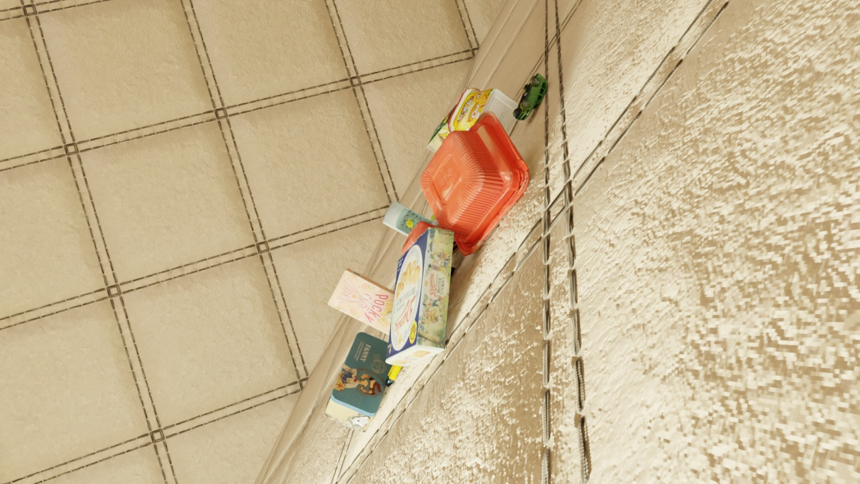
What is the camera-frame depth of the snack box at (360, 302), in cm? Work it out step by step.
Edges: (335, 288), (391, 316)
True size across the line of sight: about 13.2 cm
Size in the image = sqrt((391 - 335)^2 + (316 - 288)^2) = 63 px
Focal length: about 620 px
Depth = focal length * true size / size in the image = 620 * 13.2 / 63 = 129.9 cm
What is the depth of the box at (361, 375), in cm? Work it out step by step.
Edges: (379, 338), (344, 425)
True size across the line of sight: about 16.8 cm
Size in the image = sqrt((379 - 344)^2 + (425 - 338)^2) = 94 px
Depth = focal length * true size / size in the image = 620 * 16.8 / 94 = 110.8 cm
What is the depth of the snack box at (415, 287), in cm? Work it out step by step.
Edges: (429, 227), (414, 363)
True size across the line of sight: about 21.3 cm
Size in the image = sqrt((429 - 414)^2 + (363 - 227)^2) = 137 px
Depth = focal length * true size / size in the image = 620 * 21.3 / 137 = 96.4 cm
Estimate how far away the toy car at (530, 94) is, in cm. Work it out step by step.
Edges: (542, 76), (518, 120)
True size across the line of sight: about 9.0 cm
Size in the image = sqrt((542 - 518)^2 + (120 - 76)^2) = 50 px
Depth = focal length * true size / size in the image = 620 * 9.0 / 50 = 111.6 cm
